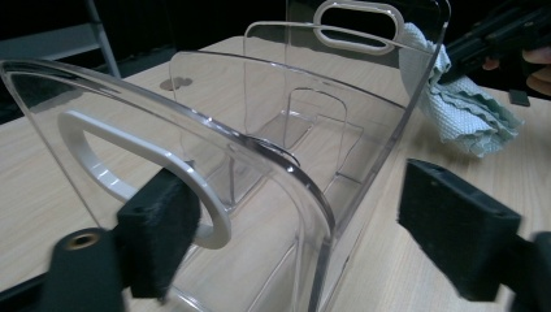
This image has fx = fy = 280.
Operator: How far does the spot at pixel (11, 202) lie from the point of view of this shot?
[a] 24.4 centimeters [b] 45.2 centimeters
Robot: a
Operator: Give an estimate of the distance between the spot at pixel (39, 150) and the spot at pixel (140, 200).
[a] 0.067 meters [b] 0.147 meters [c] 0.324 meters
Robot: c
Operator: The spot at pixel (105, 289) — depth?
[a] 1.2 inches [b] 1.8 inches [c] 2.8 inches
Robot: b
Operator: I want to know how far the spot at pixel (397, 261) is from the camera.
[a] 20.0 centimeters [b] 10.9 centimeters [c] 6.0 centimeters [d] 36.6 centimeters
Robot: a
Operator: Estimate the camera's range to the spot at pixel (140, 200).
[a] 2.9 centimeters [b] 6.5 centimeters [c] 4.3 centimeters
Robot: b
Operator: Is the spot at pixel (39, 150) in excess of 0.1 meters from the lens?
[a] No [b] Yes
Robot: b
